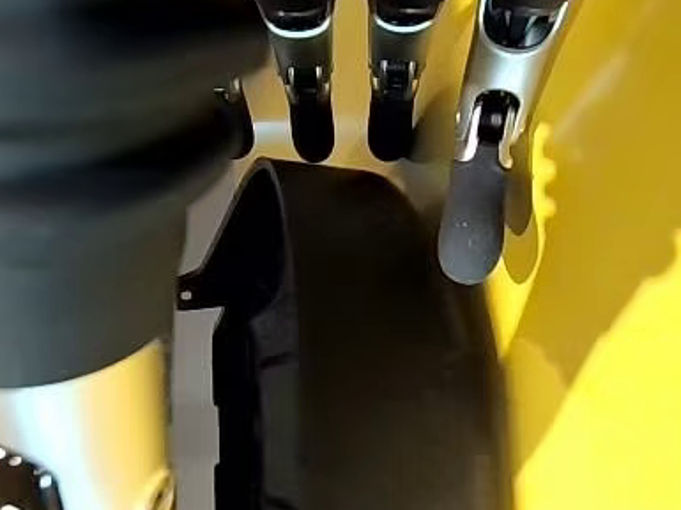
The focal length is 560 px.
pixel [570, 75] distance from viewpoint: 13 cm.
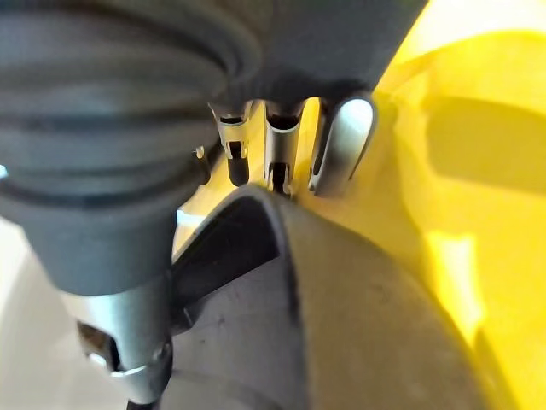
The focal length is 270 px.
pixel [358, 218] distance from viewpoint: 12 cm.
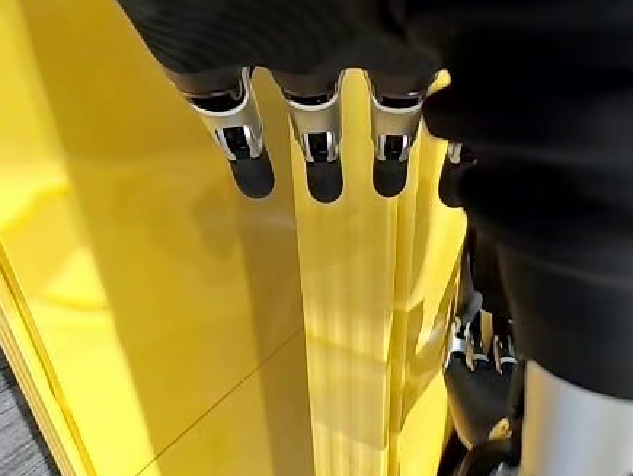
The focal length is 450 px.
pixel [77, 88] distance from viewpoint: 35 cm.
